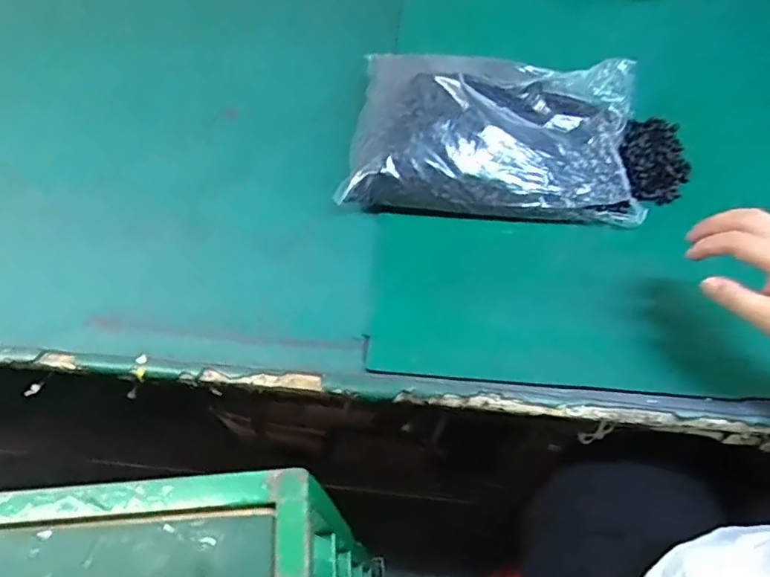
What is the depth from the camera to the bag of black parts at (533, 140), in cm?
59.9
